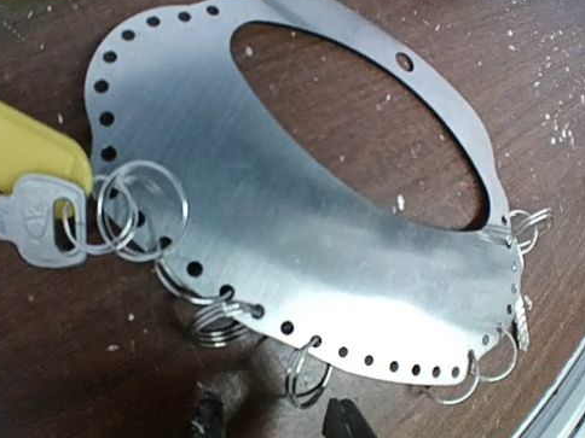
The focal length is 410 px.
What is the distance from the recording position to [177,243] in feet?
0.319

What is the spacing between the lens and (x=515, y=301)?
0.149 metres

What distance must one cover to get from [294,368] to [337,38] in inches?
4.34

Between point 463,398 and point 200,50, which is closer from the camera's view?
point 200,50

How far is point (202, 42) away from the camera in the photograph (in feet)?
0.365

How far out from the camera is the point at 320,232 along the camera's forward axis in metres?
0.116

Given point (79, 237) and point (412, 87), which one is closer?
point (79, 237)

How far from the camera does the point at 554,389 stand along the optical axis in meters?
0.166

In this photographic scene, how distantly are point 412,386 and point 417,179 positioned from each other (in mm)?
74

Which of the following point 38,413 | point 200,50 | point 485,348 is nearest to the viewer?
point 38,413

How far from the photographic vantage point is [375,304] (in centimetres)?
11.9

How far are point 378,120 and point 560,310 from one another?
135mm

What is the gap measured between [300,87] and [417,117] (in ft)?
0.157

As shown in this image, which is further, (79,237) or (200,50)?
(200,50)

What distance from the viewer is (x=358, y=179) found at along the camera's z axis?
131 millimetres

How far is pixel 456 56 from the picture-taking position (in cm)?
15.8

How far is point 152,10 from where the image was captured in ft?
0.346

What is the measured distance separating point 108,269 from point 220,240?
0.103 ft

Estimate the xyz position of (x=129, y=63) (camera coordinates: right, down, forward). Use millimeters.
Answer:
(-45, -43, 101)

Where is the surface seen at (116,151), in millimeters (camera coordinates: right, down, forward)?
(-45, -17, 96)

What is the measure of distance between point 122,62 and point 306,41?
2.46 inches

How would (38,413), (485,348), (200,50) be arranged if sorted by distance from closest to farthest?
(38,413) → (200,50) → (485,348)

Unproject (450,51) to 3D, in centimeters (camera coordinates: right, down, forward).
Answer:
(6.9, -7.2, 15.7)
